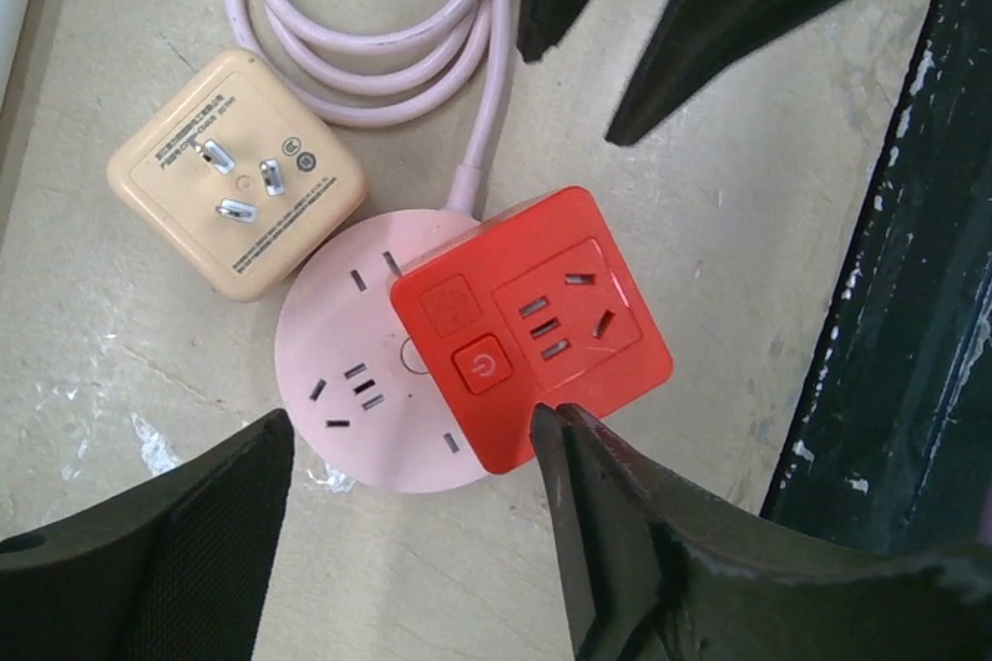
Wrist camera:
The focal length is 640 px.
When a scanner sweeps this picture from top to bottom, does it reach the beige square plug block near (236, 173) later than the round pink socket?
No
Stitching this image onto the left end of a panorama, would the beige square plug block near (236, 173) sit nearer the stitch line than the far edge?
No
If the red square socket adapter and the round pink socket swapped places, on which side of the round pink socket would the red square socket adapter then be in the image, right or left?
Left
Trimming a strip off just one side edge, which side, left or right, would you crop to cut out the red square socket adapter but keep the beige square plug block near (236, 173)?
Right
A scanner reads this picture one horizontal line at a time, beginning with the top line. Which of the red square socket adapter or the round pink socket does it reach first?
The red square socket adapter
